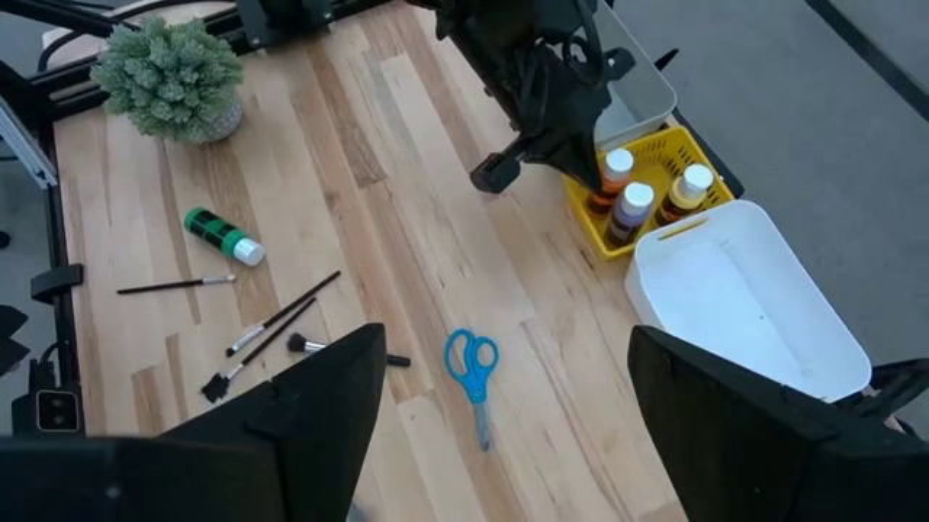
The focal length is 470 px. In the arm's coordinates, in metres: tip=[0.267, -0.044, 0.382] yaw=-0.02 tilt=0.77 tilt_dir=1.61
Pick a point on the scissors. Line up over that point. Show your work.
Scissors: pixel (472, 377)
Where the gripper would land: (498, 437)
Gap right in the picture ≈ -0.026 m
Gap up in the picture ≈ 0.058 m
Picture right, in the arm's axes = (cos(yaw), sin(yaw)) = (cos(-0.02), sin(-0.02)) = (1.000, -0.020)
Picture up, in the arm's axes = (-sin(yaw), cos(yaw)) = (0.020, 1.000)
Move = gap right * picture right + gap up * picture up = -0.026 * (1.000, -0.020) + 0.058 * (0.020, 1.000) = (-0.025, 0.059) m
Target = tip + move = (0.267, -0.044) + (-0.025, 0.059) = (0.242, 0.015) m
Distance to move = sqrt((-0.025)^2 + 0.059^2) = 0.064 m
Lined up already (within 0.02 m)? 0.064 >= 0.02, so no
